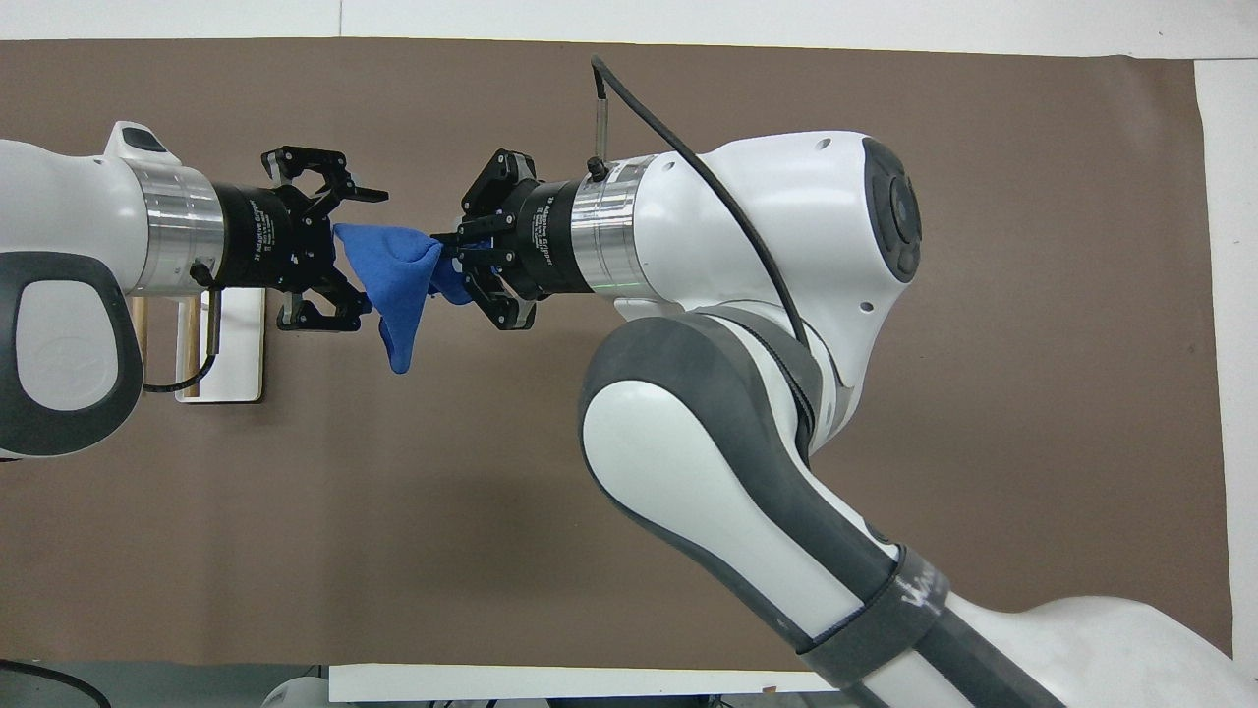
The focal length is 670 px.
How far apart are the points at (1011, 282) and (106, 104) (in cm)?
120.5
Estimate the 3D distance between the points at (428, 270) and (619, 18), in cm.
56.0
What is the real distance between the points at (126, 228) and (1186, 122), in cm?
115.8
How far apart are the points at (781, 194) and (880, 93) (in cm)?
67.8
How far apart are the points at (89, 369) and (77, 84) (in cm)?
77.5
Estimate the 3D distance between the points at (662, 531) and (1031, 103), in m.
0.879
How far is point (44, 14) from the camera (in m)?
0.892
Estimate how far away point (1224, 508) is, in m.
0.838
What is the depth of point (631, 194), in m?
0.369
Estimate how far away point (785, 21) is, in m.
0.891
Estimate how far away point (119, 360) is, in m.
0.372
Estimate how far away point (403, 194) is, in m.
0.874
